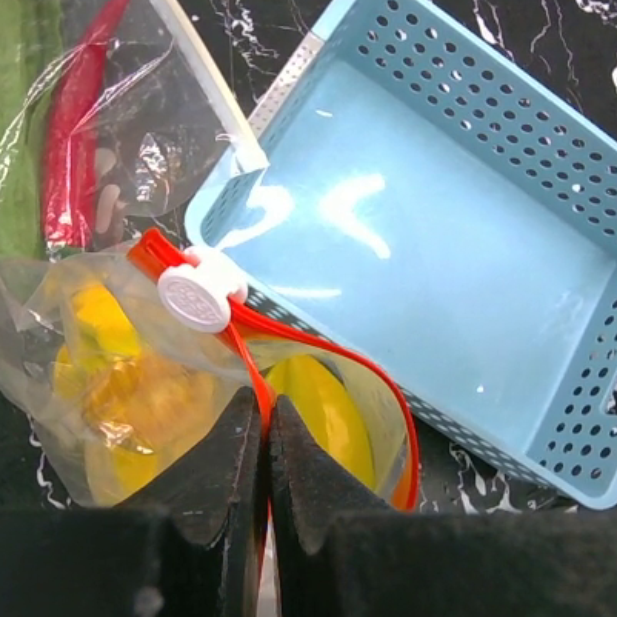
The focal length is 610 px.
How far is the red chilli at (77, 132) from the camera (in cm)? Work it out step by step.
True size ≈ 13.7 cm
Edge pixels: (59, 246), (97, 14)
Size in pixels = sqrt((97 - 59)^2 + (246 - 14)^2) = 235 px
Depth = focal length * true size / size in pixels = 610 * 13.7 / 235 = 35.6 cm
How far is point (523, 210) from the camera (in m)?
0.449
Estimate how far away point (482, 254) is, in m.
0.436
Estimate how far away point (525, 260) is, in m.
0.443
